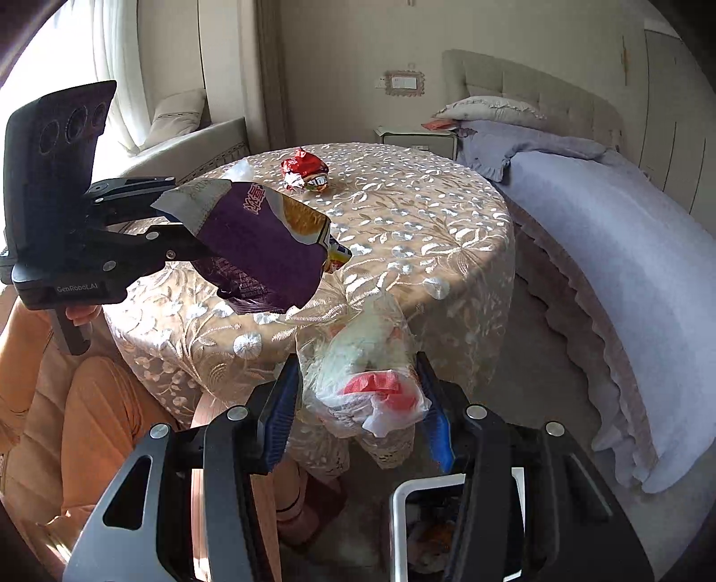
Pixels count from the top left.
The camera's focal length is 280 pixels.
Input: Would you say the surface at [273, 70] or the white-rimmed bin seen at [399, 515] is farther from the camera? Return JSON.
Output: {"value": "surface at [273, 70]"}
Input: Camera-to-surface at [400, 468] range? Answer in mm. Return JSON.
Output: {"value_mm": 569}
Input: How far do you reckon the surface at [273, 70] is from the round table seen at [403, 233]? Answer in mm. Return JSON.
Output: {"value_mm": 1485}
